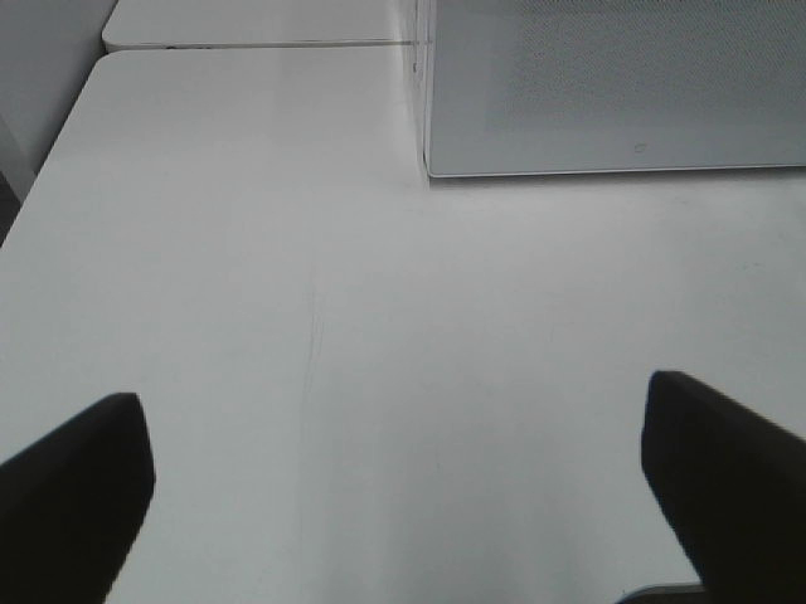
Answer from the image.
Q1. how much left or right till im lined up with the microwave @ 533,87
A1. right by 109 millimeters

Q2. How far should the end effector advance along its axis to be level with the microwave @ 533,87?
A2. approximately 401 millimeters

